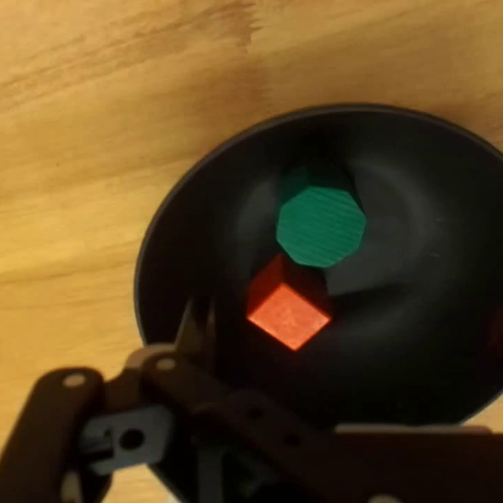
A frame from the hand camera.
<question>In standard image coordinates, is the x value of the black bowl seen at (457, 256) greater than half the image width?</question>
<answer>Yes</answer>
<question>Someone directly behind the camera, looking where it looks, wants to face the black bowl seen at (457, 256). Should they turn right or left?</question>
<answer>Right</answer>
